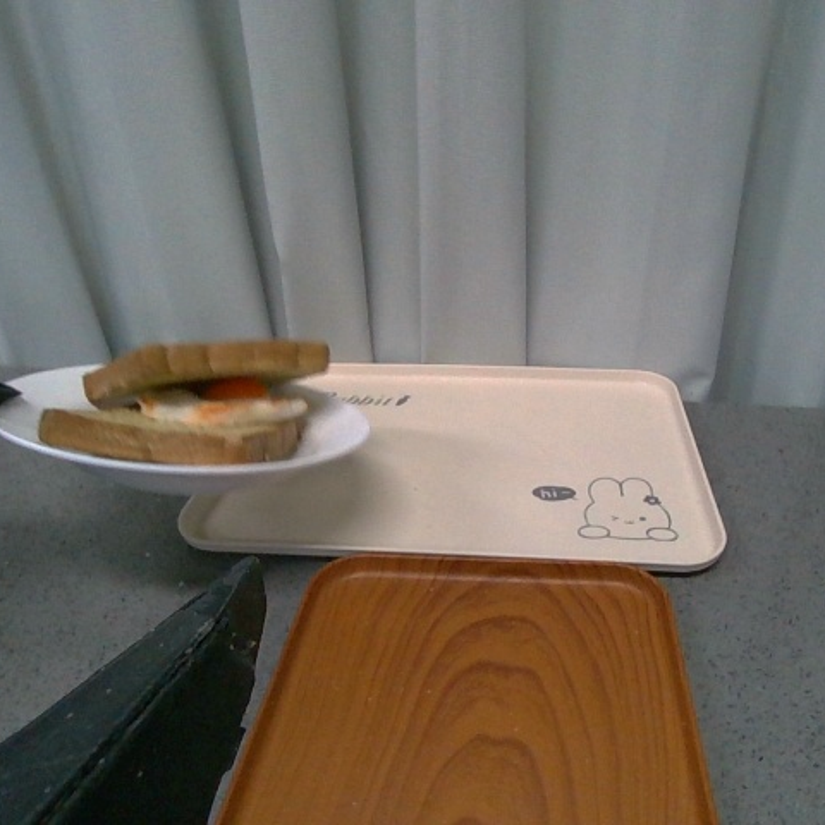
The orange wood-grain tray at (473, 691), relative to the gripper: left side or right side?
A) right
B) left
B) left
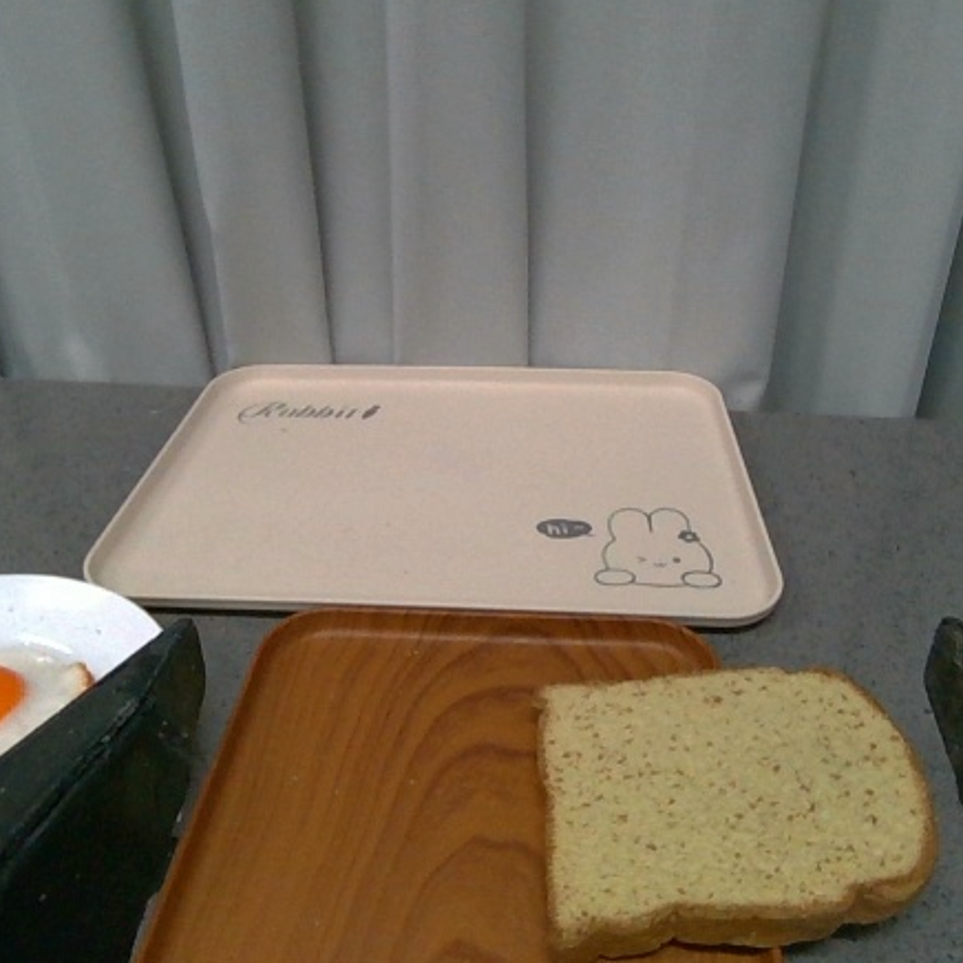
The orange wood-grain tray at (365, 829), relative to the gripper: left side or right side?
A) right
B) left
B) left
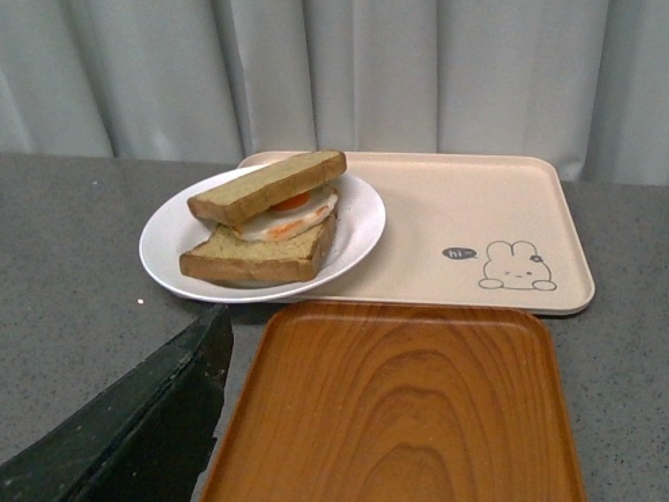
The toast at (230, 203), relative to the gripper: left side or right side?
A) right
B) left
B) left
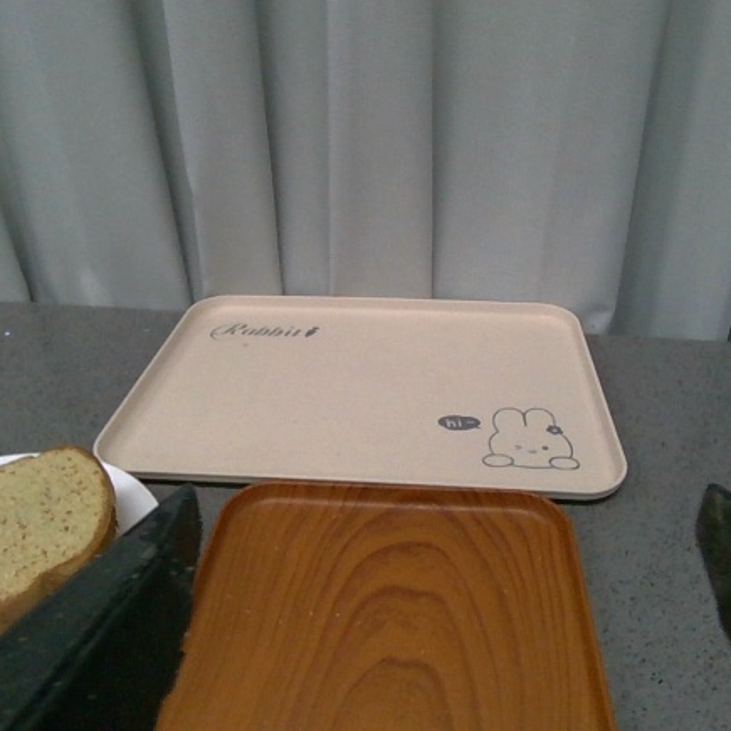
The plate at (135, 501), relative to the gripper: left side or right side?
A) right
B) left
B) left
